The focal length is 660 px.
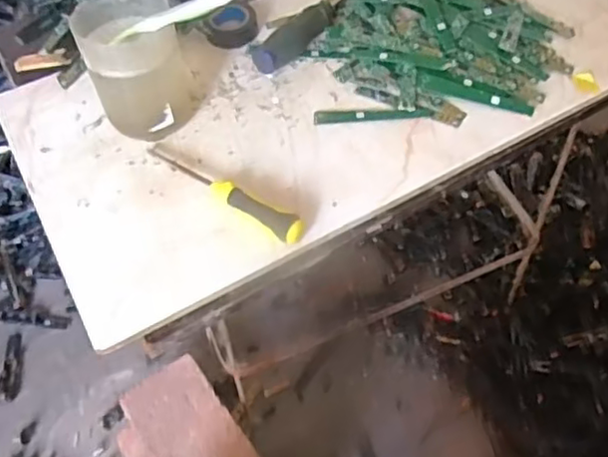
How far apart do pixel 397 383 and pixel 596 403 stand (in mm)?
245

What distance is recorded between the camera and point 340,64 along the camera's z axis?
594mm

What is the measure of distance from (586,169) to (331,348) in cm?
49.4

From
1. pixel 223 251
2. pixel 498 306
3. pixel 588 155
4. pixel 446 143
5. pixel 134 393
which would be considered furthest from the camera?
pixel 588 155

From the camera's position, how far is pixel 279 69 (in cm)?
59.2

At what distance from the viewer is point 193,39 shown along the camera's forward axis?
615mm

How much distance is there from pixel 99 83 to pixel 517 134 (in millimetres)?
342

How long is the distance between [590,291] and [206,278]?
57.2cm

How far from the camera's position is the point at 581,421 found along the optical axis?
796 mm

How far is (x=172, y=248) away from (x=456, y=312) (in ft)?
1.771

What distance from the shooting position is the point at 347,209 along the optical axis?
1.646 ft

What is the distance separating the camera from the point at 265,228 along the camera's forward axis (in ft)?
1.582

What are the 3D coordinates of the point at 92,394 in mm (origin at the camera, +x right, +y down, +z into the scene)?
(-278, 218, 892)

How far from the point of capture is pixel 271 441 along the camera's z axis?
840 millimetres

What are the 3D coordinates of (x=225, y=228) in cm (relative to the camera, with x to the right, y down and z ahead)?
(-5.8, 0.0, 49.1)

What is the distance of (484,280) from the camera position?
3.071 ft

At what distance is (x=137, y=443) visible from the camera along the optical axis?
77.5cm

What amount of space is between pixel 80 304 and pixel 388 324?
0.530 m

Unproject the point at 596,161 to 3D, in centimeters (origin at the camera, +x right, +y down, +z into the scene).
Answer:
(47.1, -10.8, 103.4)

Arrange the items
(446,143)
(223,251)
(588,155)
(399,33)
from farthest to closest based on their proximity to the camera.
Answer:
1. (588,155)
2. (399,33)
3. (446,143)
4. (223,251)

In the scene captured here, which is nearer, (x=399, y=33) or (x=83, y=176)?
(x=83, y=176)

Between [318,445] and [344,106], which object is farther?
[318,445]

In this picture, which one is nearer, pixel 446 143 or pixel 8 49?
pixel 446 143
